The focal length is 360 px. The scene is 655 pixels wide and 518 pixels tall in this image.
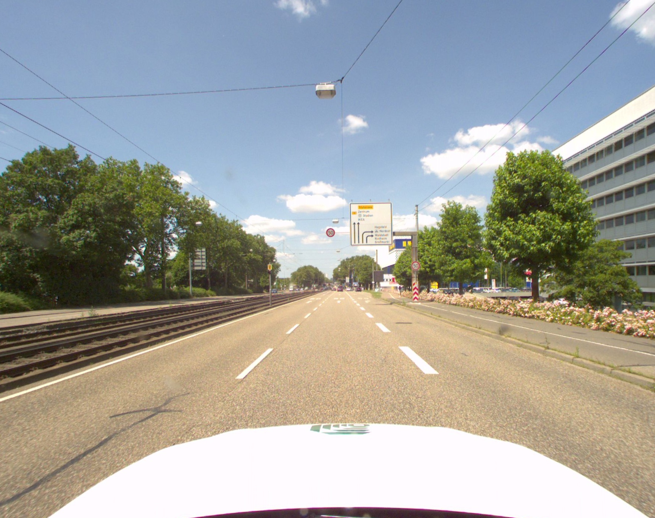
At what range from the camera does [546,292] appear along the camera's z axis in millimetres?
38732

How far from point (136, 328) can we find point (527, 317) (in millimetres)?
16333

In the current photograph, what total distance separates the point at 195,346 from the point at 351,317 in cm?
988

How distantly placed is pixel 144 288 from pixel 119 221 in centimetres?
1298

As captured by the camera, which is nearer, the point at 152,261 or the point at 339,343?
the point at 339,343

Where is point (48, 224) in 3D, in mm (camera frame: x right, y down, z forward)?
(-22301, -2627, 29930)

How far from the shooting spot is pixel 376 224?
3000 centimetres

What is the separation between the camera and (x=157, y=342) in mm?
10119

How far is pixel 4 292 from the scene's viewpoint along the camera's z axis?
28.3 metres

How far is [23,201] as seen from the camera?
2846cm

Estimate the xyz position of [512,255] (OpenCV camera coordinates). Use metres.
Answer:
(8.44, -0.15, 16.43)

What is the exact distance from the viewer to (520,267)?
1742 cm

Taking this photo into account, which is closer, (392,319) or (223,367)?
(223,367)

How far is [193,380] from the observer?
613 cm

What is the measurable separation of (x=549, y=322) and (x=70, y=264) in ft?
117

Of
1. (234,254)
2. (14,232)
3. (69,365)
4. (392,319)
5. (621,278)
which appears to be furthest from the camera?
(234,254)

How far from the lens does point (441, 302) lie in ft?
95.2

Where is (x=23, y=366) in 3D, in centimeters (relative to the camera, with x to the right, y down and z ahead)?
(-687, 241, 825)

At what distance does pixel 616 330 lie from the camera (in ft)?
33.4

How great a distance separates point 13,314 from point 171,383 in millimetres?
26951

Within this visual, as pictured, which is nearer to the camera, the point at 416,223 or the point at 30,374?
the point at 30,374

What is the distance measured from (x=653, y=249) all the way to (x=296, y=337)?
52.3m

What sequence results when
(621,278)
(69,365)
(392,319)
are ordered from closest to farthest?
(69,365) < (392,319) < (621,278)
